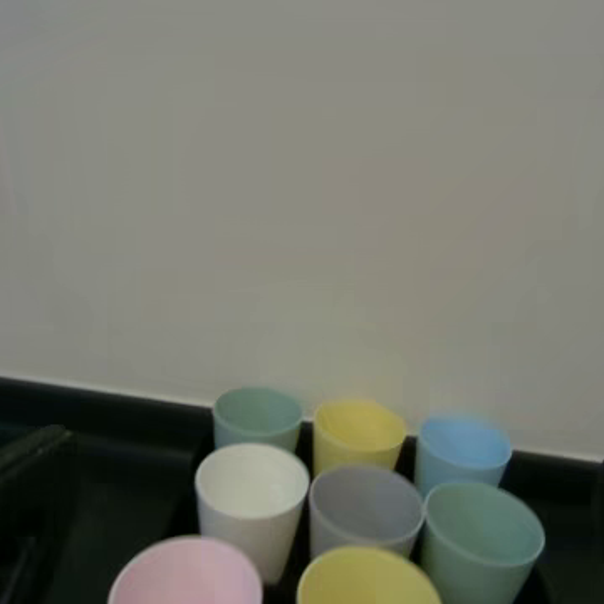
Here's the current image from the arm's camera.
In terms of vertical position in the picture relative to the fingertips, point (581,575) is further down.
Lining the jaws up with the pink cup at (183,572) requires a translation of 8.2 cm to the left and 20.4 cm down.
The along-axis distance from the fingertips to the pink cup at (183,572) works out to 13.3 cm.
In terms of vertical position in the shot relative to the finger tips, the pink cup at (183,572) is further down.
